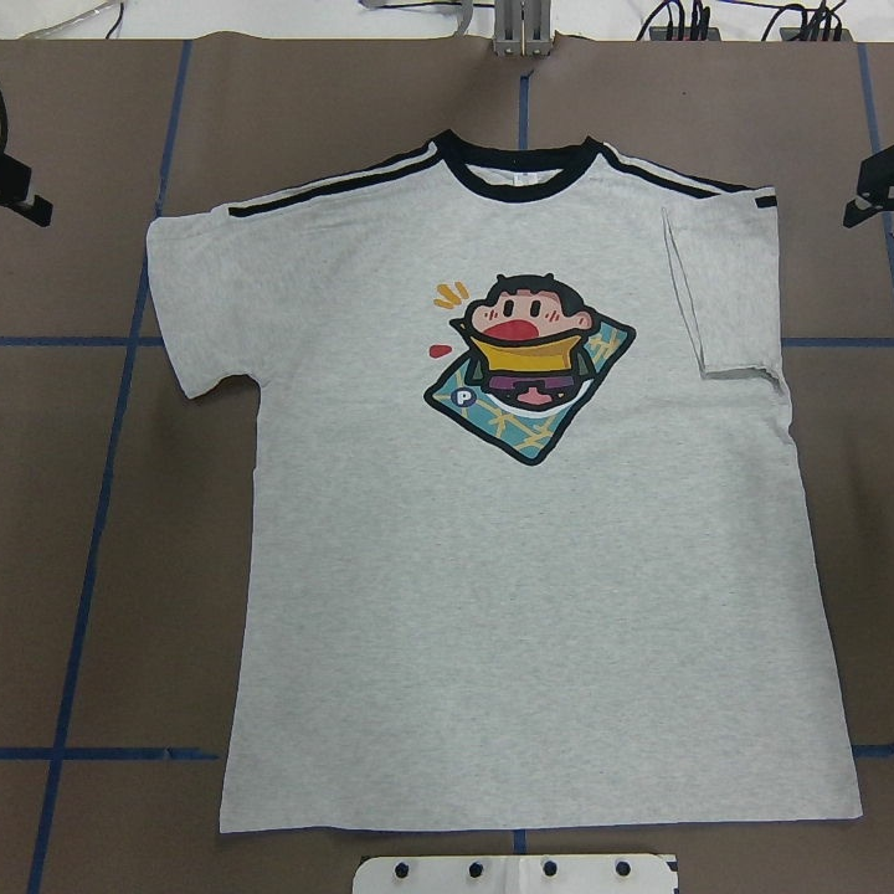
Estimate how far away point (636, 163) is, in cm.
97.4
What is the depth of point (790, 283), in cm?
92.7
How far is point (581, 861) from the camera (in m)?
0.712
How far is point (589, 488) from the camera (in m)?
0.846
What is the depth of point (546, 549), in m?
0.819
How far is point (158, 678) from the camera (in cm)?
77.5
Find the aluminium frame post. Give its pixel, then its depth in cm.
(522, 27), 99.1 cm
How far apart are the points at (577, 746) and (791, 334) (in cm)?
46.5
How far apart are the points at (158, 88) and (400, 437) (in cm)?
53.5
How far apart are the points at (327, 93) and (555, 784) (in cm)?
79.7
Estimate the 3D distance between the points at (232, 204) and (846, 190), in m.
0.679
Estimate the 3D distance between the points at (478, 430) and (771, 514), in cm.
29.5
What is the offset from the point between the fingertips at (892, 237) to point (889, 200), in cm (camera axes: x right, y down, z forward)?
-2.9, -1.3, -6.6
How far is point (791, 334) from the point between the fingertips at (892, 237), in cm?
18.2
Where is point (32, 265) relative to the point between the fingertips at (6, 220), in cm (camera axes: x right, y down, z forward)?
-7.8, 0.3, 17.1
